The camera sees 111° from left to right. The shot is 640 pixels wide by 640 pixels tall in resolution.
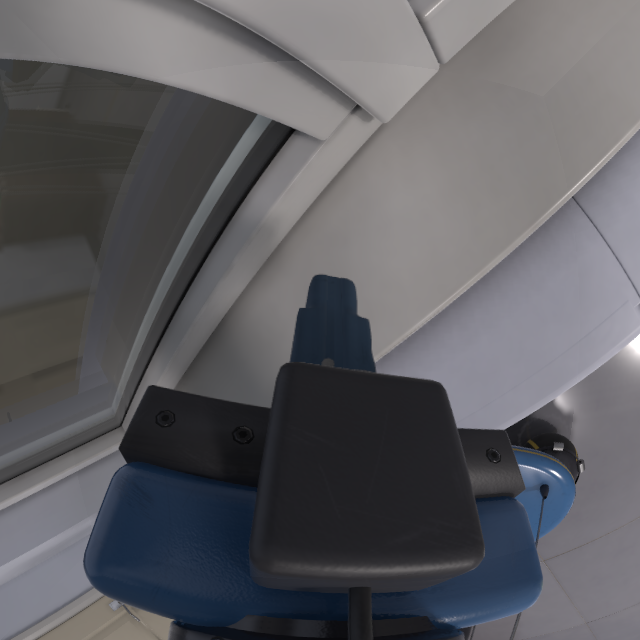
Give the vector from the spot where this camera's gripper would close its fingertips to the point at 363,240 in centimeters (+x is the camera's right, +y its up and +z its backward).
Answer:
(3.3, 5.8, -11.5)

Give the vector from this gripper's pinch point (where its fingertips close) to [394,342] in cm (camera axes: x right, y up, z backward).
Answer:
(6.0, -2.9, -12.3)

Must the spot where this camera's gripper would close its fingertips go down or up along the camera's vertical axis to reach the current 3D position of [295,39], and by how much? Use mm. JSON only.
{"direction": "up", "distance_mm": 102}

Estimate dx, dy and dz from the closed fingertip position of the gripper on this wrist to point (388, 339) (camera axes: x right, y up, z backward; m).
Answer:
(0.055, -0.026, -0.124)

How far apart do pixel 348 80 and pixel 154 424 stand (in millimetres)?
171

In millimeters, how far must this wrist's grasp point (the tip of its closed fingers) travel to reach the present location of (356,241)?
134

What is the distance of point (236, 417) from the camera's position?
69mm

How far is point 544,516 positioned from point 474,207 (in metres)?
0.965

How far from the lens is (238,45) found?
0.345 ft

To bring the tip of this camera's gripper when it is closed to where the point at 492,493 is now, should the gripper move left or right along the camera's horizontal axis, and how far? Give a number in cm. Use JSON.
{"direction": "right", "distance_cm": 3.6}

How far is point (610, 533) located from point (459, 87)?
5.304 ft

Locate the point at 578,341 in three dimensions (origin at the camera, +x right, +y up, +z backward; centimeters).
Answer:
(22.2, -1.8, -22.3)

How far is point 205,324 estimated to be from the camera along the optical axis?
1.169 feet

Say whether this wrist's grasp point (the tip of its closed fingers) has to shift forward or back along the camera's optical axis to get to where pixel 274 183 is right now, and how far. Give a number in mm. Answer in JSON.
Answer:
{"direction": "forward", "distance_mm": 87}

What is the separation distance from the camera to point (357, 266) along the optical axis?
28.1 cm

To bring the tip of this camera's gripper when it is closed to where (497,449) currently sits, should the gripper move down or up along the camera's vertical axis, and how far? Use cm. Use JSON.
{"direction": "down", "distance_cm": 4.2}

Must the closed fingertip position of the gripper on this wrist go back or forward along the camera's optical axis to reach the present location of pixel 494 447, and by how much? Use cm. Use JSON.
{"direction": "back", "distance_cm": 8.5}

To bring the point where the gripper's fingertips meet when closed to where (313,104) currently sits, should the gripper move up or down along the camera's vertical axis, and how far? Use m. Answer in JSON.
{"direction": "up", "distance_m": 0.121}

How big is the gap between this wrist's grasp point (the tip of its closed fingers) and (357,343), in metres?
0.049

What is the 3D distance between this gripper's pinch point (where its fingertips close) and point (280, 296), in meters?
0.178
